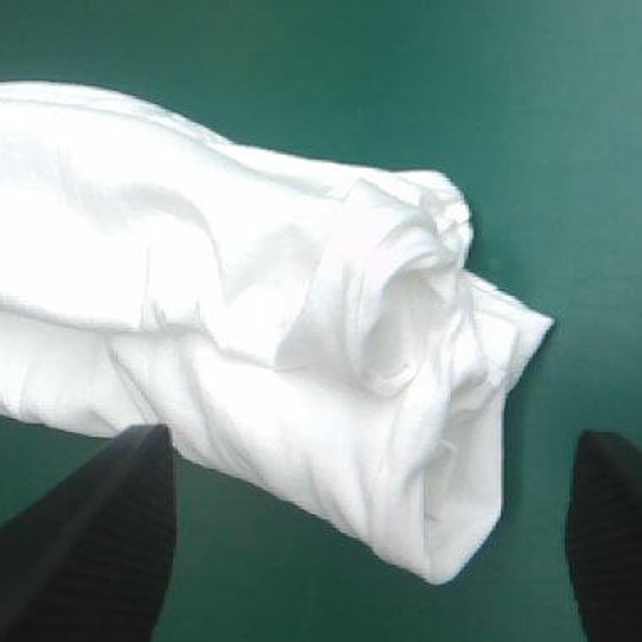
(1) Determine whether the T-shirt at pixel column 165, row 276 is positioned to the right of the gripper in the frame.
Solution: No.
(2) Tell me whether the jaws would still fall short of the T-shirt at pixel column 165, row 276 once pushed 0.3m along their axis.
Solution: No.
